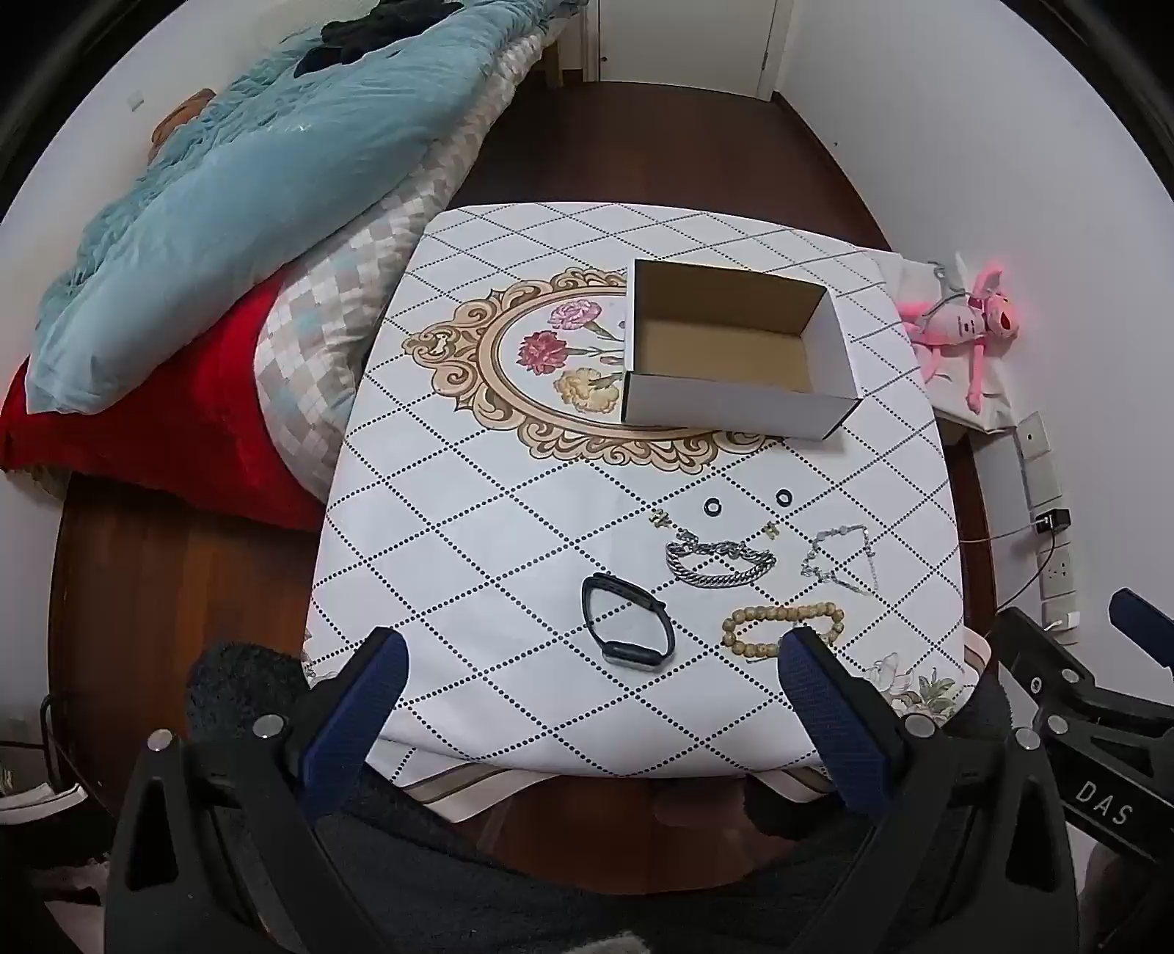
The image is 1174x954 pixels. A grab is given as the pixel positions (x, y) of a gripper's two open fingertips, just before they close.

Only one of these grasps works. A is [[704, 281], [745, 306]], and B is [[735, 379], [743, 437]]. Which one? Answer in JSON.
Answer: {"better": "B", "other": "slips"}

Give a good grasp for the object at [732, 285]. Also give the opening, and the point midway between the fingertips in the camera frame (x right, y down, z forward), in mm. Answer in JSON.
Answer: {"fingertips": [[604, 326], [650, 332]], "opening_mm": 37, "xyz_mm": [29, -132, 335]}

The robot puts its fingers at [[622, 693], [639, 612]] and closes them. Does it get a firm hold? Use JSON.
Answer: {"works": true}

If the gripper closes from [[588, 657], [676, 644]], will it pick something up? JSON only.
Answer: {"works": true}

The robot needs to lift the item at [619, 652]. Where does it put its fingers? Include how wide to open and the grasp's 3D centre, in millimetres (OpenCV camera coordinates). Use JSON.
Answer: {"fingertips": [[627, 676], [638, 630]], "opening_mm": 32, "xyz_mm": [29, 104, 290]}

